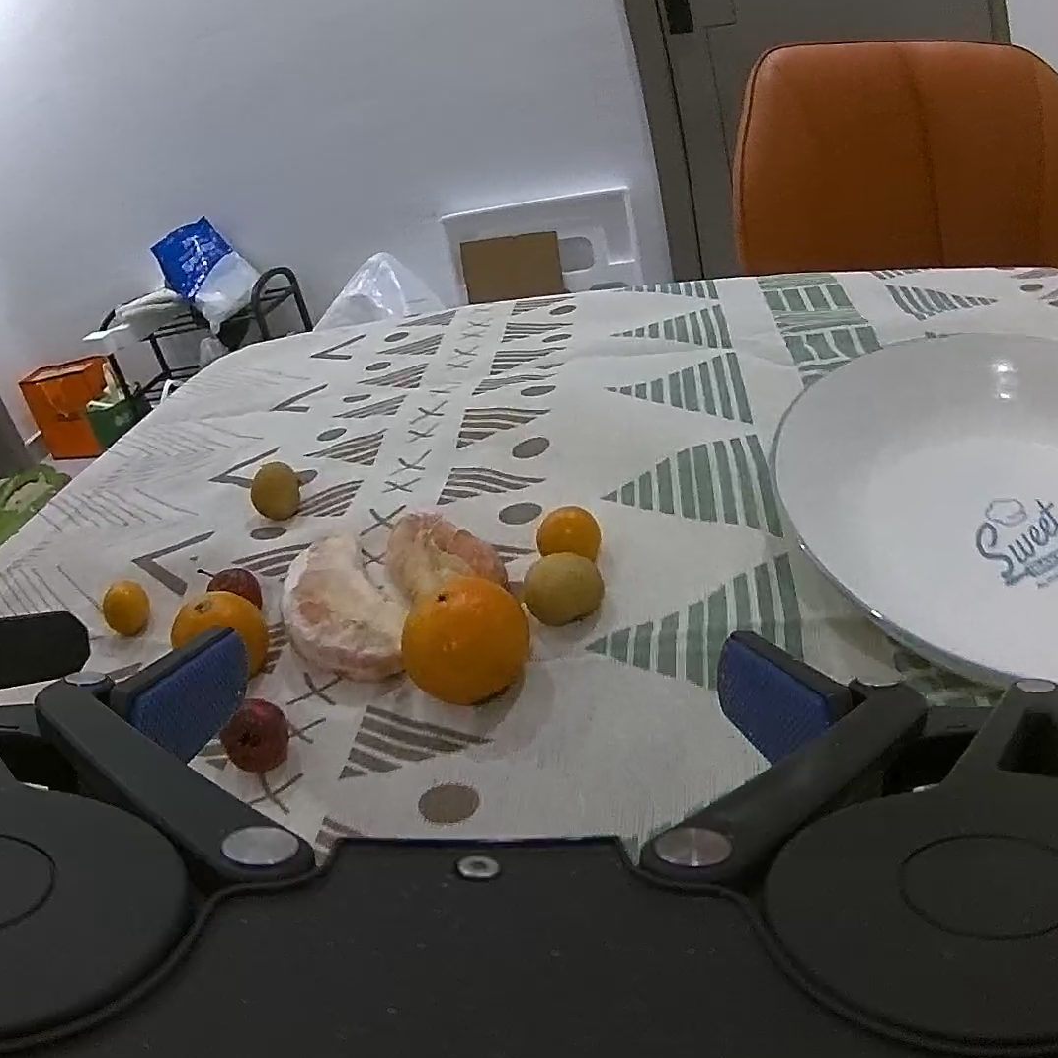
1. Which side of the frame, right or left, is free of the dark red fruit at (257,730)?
right
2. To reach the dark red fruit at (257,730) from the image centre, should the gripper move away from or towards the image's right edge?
away from
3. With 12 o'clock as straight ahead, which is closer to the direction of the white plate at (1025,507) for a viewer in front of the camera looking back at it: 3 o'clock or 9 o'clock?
9 o'clock
